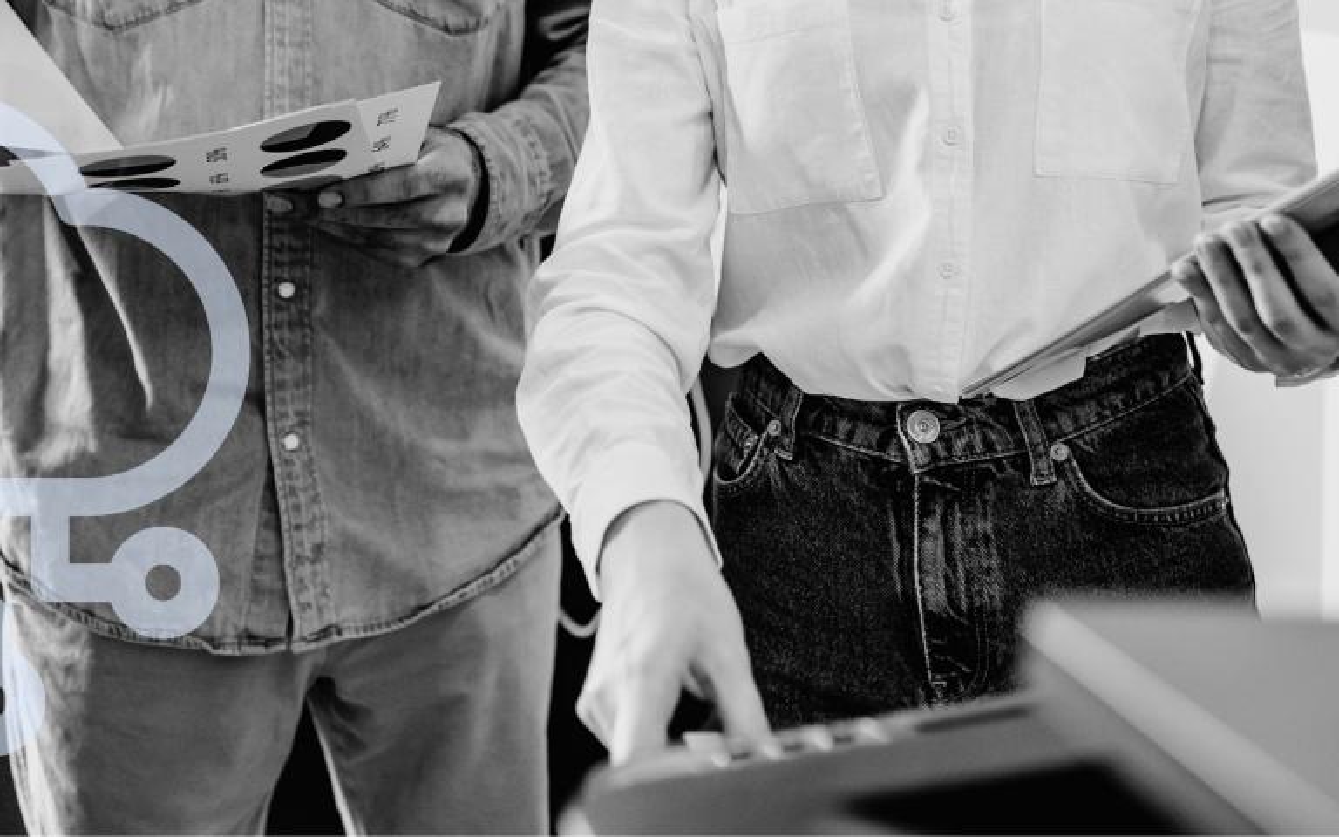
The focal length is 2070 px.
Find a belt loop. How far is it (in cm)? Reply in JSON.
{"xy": [1034, 442], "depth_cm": 131.9}
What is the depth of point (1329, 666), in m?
0.826
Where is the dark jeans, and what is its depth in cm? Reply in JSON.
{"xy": [958, 525], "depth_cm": 131.9}
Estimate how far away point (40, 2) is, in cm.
159.4
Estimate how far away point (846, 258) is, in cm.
134.6
